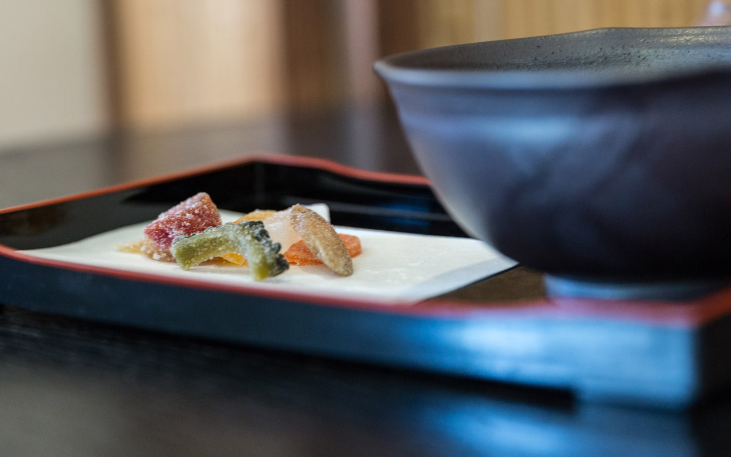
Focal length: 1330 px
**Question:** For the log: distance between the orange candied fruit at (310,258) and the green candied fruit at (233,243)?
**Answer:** They're about 3.0 centimeters apart.

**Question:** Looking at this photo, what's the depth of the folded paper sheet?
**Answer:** 39.3 centimeters.

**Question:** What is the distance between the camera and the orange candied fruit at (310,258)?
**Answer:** I'd estimate 40.3 centimeters.

